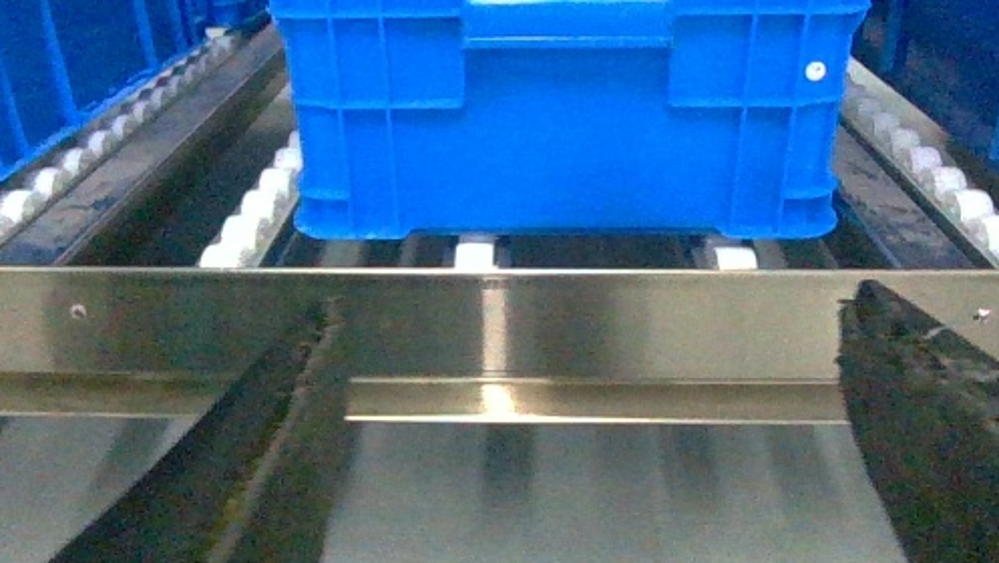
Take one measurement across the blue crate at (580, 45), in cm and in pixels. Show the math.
Physical size ≈ 29.0 cm
Opposite edges: (286, 47), (851, 44)
Size in pixels = √((851 - 286)² + (47 - 44)²) = 565 px
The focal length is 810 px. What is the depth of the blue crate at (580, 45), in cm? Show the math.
Depth = focal length × physical size / size in pixels = 810 × 29.0 / 565 = 41.6 cm
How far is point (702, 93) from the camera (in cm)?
42.1
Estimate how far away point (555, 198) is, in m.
0.450
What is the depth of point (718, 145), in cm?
43.5
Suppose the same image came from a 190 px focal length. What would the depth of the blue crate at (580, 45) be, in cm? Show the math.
Depth = focal length × physical size / size in pixels = 190 × 29.0 / 565 = 9.8 cm
